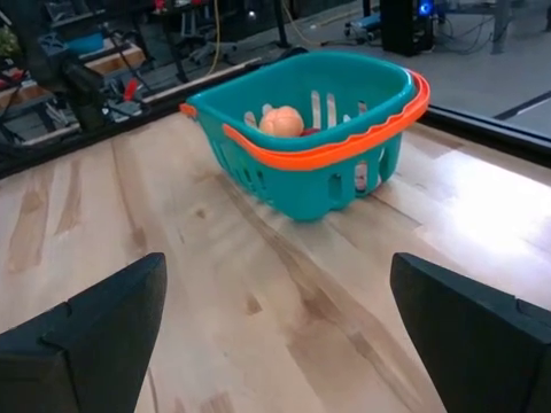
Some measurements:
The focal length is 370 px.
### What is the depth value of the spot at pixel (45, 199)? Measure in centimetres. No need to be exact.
That's 51 centimetres.

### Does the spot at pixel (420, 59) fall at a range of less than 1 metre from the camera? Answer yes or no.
No

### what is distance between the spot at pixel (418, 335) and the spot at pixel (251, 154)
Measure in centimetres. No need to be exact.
Approximately 20 centimetres.

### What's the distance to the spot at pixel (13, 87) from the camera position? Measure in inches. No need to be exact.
Approximately 58 inches.

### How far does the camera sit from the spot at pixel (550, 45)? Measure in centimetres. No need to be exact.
That's 289 centimetres.

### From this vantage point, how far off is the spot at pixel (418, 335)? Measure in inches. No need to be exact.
Around 4 inches.

